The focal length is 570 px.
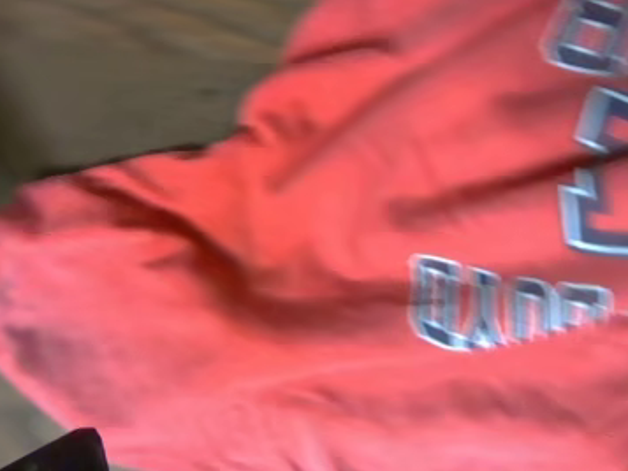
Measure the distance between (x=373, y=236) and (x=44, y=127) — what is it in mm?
190

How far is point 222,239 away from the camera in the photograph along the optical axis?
305 mm

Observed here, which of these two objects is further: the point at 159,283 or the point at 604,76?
the point at 159,283

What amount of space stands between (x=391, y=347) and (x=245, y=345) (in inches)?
3.08

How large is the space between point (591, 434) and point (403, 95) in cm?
18.7

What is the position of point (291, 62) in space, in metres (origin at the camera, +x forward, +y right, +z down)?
(0.287, -0.010, -0.084)

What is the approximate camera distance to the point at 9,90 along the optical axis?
0.334 m

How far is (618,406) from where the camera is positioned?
0.252m

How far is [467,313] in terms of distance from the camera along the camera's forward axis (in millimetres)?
270

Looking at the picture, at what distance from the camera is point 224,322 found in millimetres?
308

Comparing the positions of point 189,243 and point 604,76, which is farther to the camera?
point 189,243

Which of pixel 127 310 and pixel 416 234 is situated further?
pixel 127 310

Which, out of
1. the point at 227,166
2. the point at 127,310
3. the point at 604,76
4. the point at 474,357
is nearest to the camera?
the point at 604,76

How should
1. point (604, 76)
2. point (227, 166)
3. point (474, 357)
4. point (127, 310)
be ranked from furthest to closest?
point (127, 310) → point (227, 166) → point (474, 357) → point (604, 76)

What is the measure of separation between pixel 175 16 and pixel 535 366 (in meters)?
0.250

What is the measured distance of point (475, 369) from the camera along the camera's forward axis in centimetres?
27.1

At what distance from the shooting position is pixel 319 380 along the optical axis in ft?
0.970

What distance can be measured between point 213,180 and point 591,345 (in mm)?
204

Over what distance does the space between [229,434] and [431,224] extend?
0.159 metres

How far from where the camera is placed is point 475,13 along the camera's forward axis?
260 mm

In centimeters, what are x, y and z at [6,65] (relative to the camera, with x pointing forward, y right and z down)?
(33.4, -16.5, -9.1)

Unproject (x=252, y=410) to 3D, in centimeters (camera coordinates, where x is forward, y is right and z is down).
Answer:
(30.8, -3.3, 9.4)

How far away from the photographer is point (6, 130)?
0.337 metres
